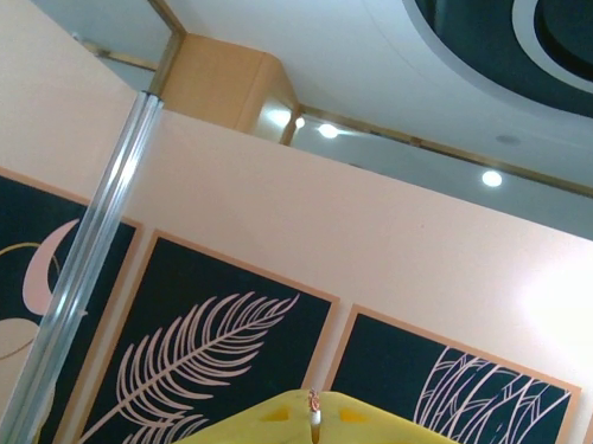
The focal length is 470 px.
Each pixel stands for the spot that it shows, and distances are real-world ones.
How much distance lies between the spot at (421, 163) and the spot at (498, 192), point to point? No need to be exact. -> 0.6 meters
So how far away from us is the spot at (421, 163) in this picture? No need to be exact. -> 3.5 meters from the camera.
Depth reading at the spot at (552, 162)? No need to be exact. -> 3.0 meters from the camera.
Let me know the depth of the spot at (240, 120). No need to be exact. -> I'd say 3.0 meters.
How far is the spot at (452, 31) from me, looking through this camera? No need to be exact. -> Its depth is about 2.3 meters.
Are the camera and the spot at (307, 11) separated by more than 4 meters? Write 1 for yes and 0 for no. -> 0
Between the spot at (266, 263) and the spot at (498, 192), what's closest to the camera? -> That's the spot at (266, 263).
